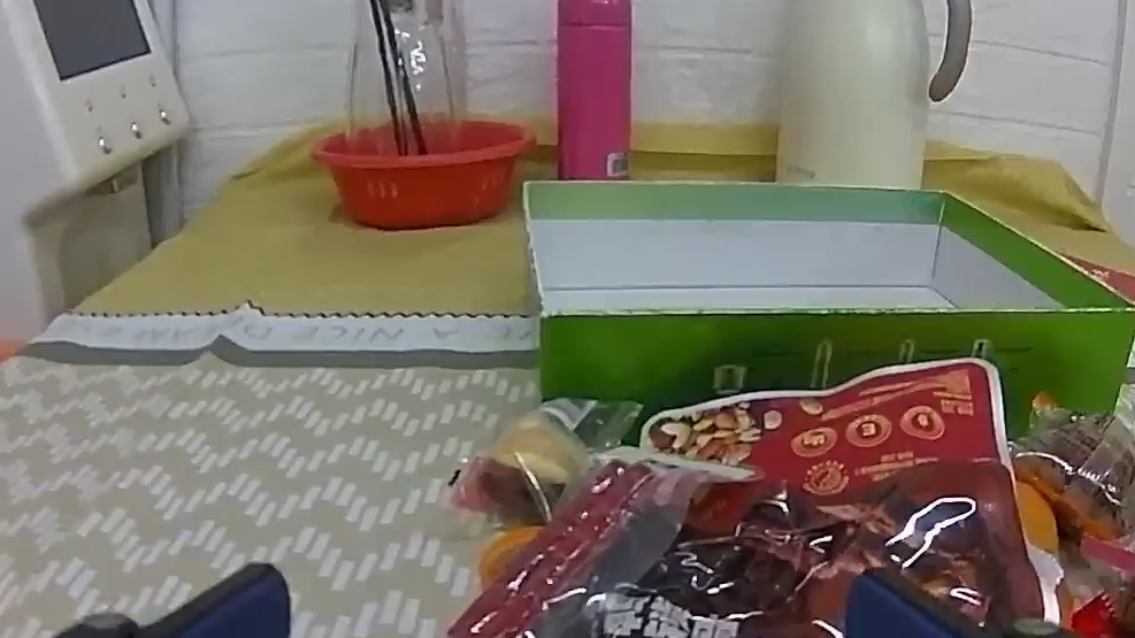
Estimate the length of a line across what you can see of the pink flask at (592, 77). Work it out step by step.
Actual span ≈ 6.3 cm
Opposite edges: (556, 77), (631, 77)
Span in the image = 631 − 556 = 75 px
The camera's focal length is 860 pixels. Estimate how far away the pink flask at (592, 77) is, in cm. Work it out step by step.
Distance from the camera = focal length × actual span / span in the image = 860 × 6.3 / 75 = 72.2 cm
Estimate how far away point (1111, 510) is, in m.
0.26
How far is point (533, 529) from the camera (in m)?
0.30
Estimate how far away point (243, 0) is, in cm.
73.2
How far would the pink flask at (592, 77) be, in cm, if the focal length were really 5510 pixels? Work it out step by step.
Distance from the camera = focal length × actual span / span in the image = 5510 × 6.3 / 75 = 462.8 cm
